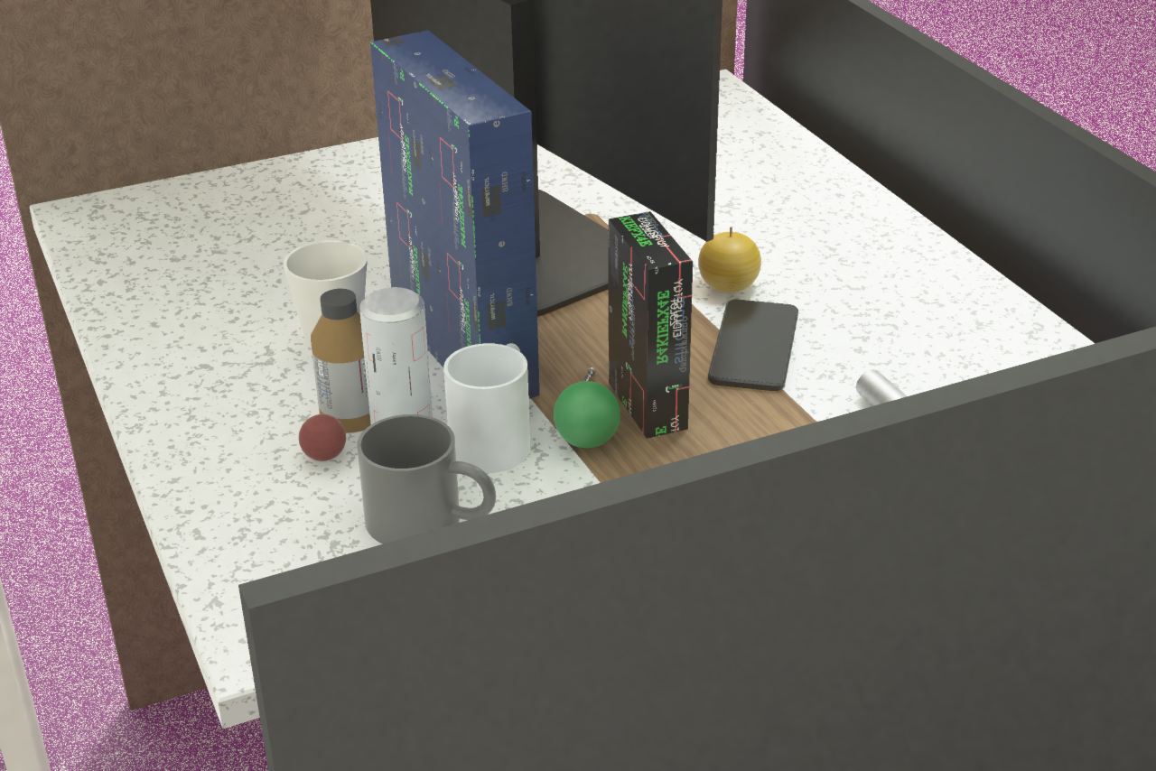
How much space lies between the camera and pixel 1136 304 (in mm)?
1542

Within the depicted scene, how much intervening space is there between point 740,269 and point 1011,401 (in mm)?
653

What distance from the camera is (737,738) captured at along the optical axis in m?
1.022

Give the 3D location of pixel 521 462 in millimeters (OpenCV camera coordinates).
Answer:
(-48, 65, 1407)

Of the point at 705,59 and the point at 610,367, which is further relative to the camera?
the point at 610,367

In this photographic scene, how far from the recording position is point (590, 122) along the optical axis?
153.1cm

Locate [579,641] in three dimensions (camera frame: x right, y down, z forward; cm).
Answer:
(0.1, 14.1, 92.1)

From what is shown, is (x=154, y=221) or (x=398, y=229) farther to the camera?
(x=154, y=221)

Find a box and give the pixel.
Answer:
[649,322]

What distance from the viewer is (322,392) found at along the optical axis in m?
1.432

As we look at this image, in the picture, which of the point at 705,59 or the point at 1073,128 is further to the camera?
the point at 1073,128

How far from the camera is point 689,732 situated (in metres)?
1.000

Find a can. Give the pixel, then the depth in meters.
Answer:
[396, 353], 1.368 meters

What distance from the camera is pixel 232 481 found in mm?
1391

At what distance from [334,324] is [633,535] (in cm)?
57.0

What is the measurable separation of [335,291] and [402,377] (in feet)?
0.325

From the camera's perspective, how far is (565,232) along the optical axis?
1.724 metres

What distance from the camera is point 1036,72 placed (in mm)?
3962

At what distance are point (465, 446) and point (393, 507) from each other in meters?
0.115
